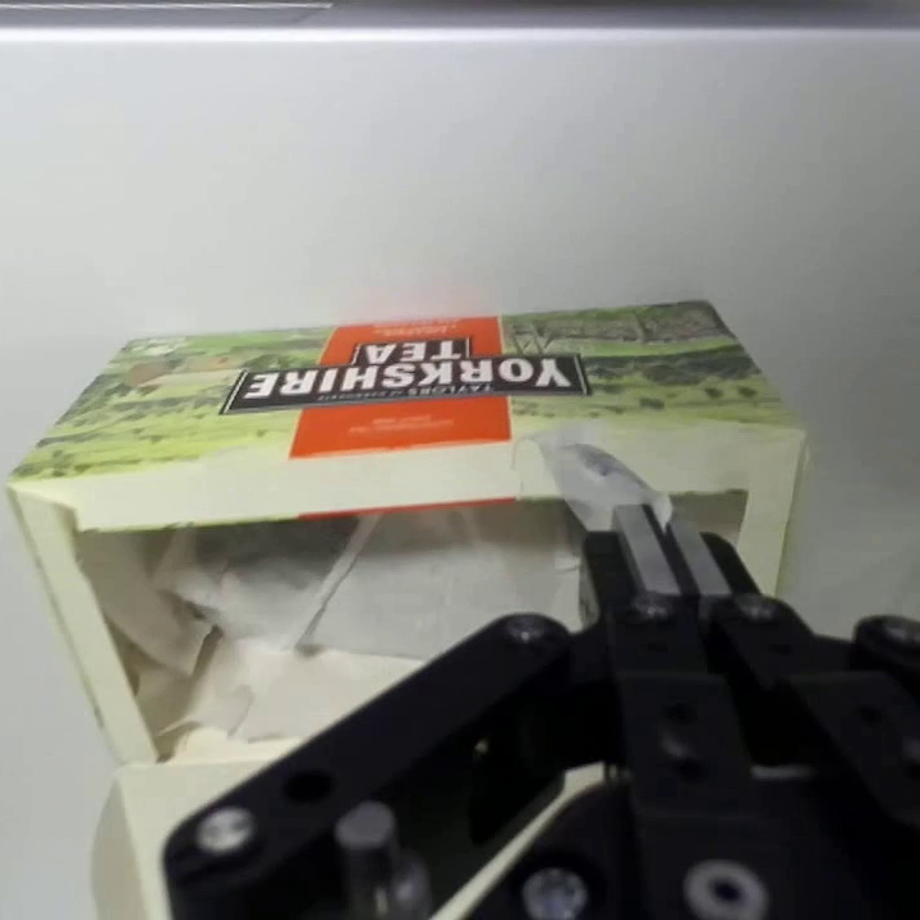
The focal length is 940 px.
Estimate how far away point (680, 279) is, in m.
0.381
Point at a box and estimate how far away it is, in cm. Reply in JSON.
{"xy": [245, 438], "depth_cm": 29.1}
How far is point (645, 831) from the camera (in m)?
0.085
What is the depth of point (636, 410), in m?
0.292
